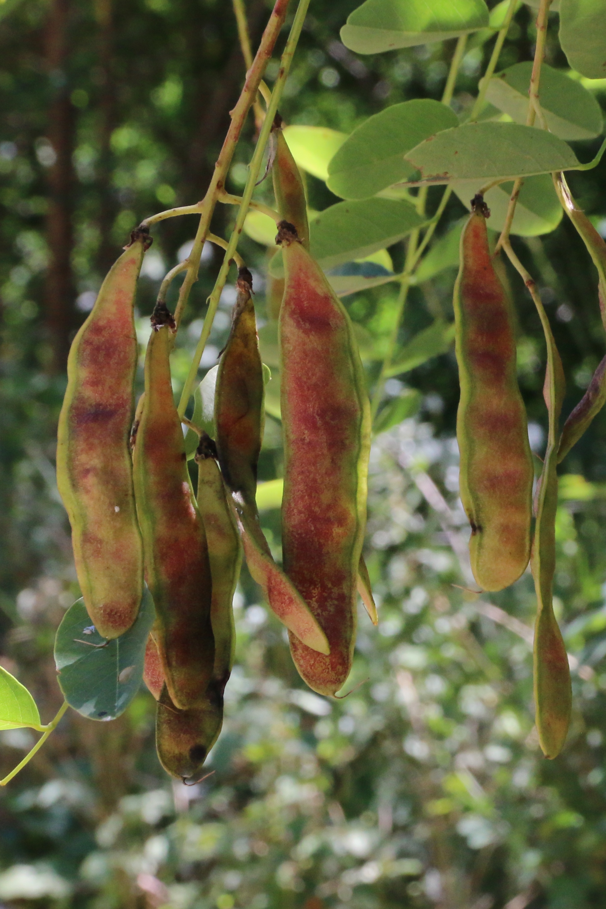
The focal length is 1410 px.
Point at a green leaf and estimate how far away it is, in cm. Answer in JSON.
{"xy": [490, 154], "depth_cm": 23.0}
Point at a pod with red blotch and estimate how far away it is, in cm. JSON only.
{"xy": [320, 461], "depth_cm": 22.0}
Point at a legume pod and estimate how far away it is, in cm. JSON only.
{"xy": [301, 225], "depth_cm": 24.6}
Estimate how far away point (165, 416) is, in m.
0.23
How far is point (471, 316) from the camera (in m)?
0.24
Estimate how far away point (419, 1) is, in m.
0.27
